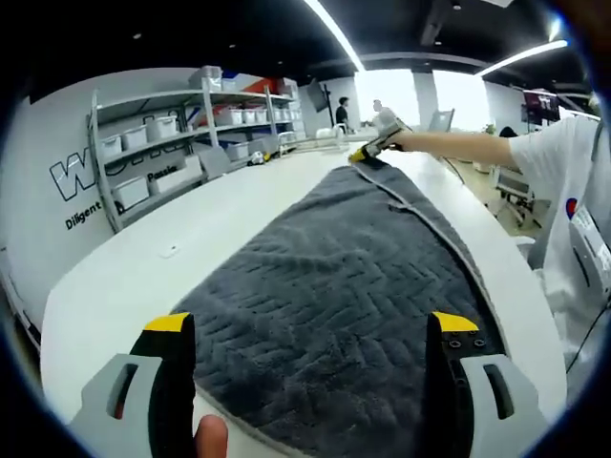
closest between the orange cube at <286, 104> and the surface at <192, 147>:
Not found.
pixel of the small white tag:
<169, 250>
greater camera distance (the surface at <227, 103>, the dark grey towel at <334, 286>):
The surface at <227, 103>.
